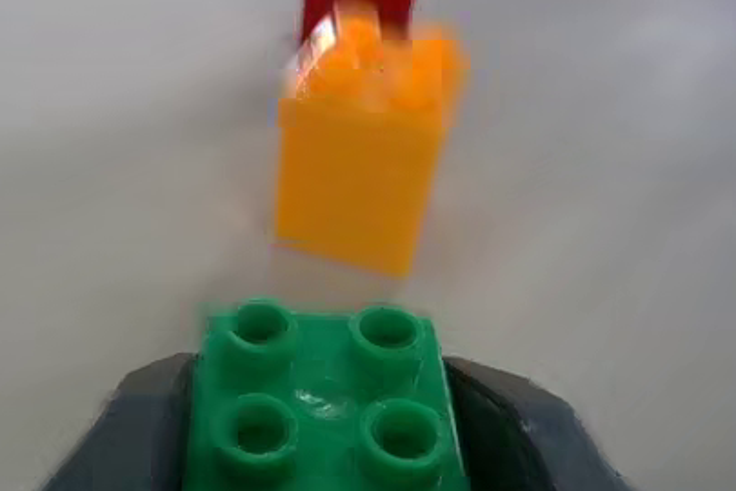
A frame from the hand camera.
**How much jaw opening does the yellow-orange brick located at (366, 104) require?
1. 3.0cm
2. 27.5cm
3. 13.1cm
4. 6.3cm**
1. 3.0cm

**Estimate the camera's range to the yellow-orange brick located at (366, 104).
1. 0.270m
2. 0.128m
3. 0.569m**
2. 0.128m

